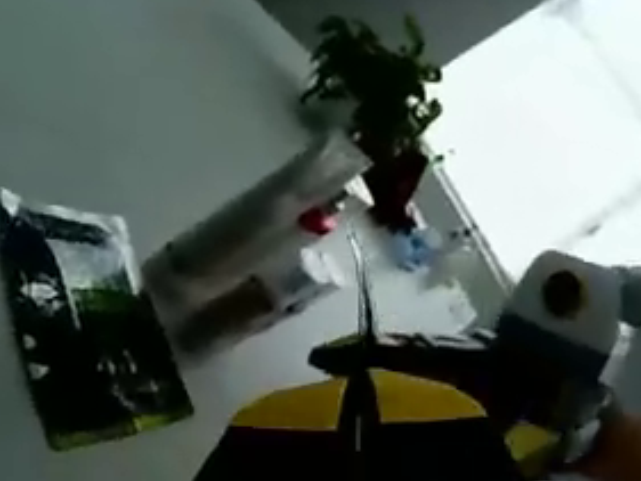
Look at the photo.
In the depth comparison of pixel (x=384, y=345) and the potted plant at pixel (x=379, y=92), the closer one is pixel (x=384, y=345).
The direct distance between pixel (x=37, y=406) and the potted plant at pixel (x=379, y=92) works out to 986 millimeters.
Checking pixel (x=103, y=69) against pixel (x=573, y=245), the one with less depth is pixel (x=103, y=69).
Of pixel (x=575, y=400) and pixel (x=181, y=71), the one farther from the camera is pixel (x=181, y=71).
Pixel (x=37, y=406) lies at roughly 216 millimeters from the camera.
